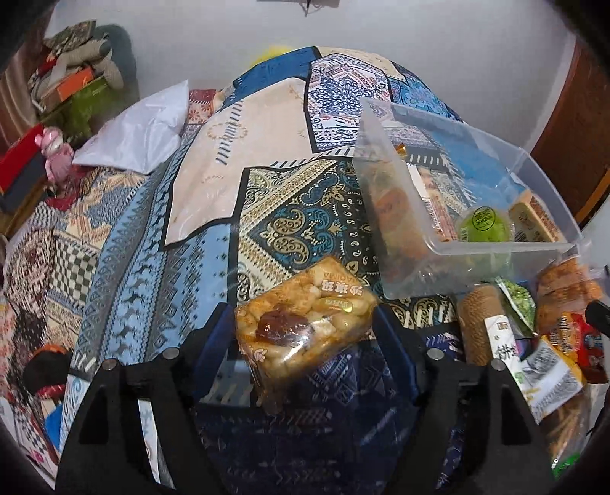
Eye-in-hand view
white bag pixel: (141, 133)
the surface at (453, 142) behind the surface at (415, 345) (depth): 126 mm.
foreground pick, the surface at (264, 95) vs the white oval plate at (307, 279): Not visible.
distance from the green jelly cup at (484, 224) to the surface at (498, 306): 67 mm.
further back: the surface at (209, 165) or the surface at (347, 343): The surface at (209, 165).
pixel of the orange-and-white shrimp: No orange-and-white shrimp in this image.
